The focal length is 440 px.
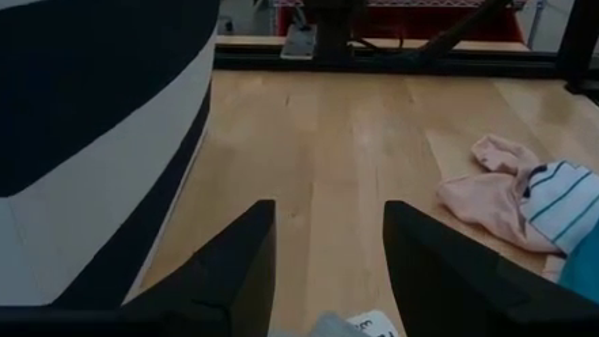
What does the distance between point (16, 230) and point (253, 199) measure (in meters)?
0.254

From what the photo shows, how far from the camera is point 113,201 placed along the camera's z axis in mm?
231

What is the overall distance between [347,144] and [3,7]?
0.395 m

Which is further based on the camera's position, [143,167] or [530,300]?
[143,167]

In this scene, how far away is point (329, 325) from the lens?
0.297m

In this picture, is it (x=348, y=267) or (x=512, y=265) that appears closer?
(x=512, y=265)

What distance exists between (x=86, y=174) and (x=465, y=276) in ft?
0.584

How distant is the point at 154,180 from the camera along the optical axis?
0.287 m

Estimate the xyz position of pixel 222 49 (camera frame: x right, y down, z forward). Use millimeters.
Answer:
(-129, -199, 724)

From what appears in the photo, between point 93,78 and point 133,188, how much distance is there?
0.087m

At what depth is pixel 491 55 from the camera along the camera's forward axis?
697 millimetres

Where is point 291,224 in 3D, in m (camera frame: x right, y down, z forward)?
(-0.007, 0.048, 0.382)

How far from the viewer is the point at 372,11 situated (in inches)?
75.18

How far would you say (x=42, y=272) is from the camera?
0.614ft

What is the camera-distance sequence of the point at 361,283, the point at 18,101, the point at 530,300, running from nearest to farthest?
the point at 530,300 < the point at 18,101 < the point at 361,283

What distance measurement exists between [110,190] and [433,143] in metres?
0.376

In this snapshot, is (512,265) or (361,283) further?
(361,283)

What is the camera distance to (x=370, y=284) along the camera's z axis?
1.076 feet

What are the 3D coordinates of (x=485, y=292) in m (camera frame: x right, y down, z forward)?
(0.027, 0.018, 0.065)

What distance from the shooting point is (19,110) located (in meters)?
0.149

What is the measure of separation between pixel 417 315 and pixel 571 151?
49.2 cm

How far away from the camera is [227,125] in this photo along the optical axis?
534mm

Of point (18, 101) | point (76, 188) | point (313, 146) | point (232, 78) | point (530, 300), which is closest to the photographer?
point (530, 300)
